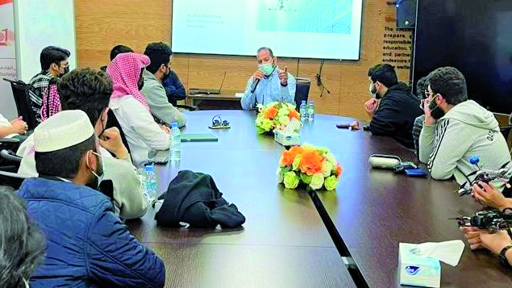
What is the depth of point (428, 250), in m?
2.21
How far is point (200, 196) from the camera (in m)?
2.67
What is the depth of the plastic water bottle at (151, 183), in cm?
310.9
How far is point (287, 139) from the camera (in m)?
4.65
